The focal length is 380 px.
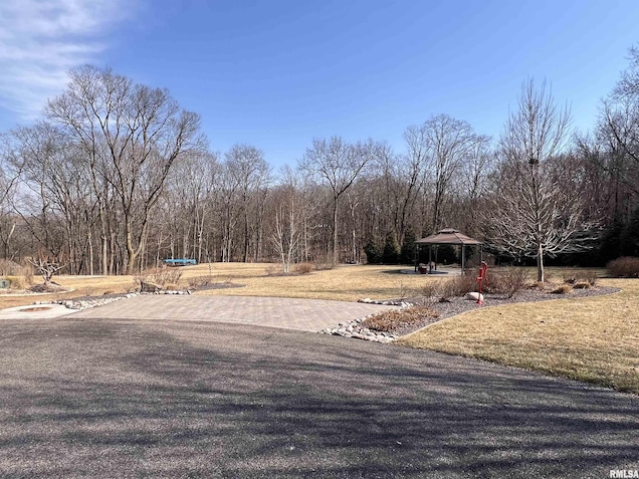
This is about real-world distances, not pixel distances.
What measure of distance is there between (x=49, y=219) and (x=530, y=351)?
138ft

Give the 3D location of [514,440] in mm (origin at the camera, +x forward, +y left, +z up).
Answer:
(2758, -1419, -1460)

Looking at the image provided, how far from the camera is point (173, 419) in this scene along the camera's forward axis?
3.11m

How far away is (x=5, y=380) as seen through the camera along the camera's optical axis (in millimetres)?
4178

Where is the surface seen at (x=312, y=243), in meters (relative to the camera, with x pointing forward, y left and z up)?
(46.66, 0.81, -0.50)

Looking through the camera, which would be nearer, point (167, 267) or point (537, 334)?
point (537, 334)

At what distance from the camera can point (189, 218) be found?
45.6 m

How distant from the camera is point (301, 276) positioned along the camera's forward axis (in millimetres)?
21984

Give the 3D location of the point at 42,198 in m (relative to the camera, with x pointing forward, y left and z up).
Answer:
(33.72, 24.48, 3.64)

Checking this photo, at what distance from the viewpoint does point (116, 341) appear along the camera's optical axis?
5.90m

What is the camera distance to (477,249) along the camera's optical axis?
25129 mm

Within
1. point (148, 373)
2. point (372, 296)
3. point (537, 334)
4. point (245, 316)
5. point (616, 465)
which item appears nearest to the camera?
point (616, 465)

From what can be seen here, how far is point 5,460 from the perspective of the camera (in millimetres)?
2487

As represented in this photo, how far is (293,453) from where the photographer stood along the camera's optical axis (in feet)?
8.31

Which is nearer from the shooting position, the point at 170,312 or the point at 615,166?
the point at 170,312

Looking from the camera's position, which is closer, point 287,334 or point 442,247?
point 287,334

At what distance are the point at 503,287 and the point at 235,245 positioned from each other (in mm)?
42926

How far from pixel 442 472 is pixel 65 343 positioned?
5792 millimetres

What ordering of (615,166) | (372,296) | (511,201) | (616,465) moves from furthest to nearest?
(615,166)
(511,201)
(372,296)
(616,465)

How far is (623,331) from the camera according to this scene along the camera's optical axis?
21.1 feet

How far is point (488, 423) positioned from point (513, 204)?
45.1ft

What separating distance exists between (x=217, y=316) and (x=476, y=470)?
6.76 metres

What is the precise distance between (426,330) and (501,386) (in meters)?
2.98
